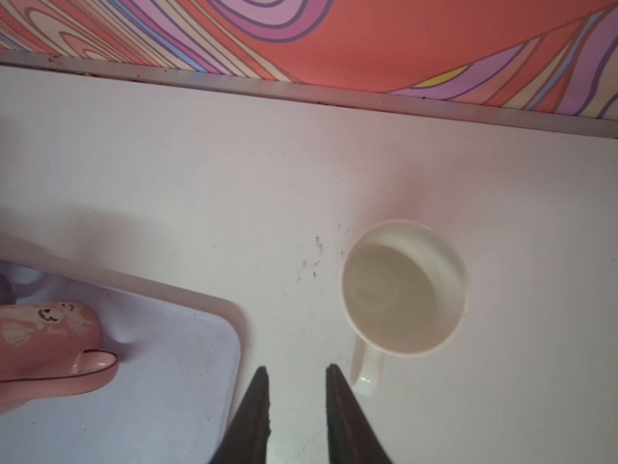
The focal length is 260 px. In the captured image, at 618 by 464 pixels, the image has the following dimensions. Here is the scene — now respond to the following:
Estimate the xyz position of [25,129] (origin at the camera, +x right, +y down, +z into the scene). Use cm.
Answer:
(-38.4, -13.0, 32.4)

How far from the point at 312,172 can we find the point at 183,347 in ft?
0.736

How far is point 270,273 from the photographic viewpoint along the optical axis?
0.908 ft

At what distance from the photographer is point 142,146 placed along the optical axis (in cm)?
31.1

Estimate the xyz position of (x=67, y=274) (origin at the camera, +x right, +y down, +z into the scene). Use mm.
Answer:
(-280, 46, 281)

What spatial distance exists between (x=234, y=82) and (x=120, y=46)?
16.1 cm

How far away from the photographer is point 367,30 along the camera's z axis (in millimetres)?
258

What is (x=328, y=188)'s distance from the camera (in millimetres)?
291

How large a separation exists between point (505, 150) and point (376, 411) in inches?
11.13

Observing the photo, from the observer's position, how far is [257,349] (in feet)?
0.867

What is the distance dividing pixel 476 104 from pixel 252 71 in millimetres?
275

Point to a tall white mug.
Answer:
(402,289)

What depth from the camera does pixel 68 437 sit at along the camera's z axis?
0.839ft

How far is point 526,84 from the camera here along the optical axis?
0.283m

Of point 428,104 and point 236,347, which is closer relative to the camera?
point 236,347

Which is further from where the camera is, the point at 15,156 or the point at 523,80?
the point at 15,156

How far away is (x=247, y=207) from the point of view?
291mm

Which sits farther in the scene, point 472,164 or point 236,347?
point 472,164
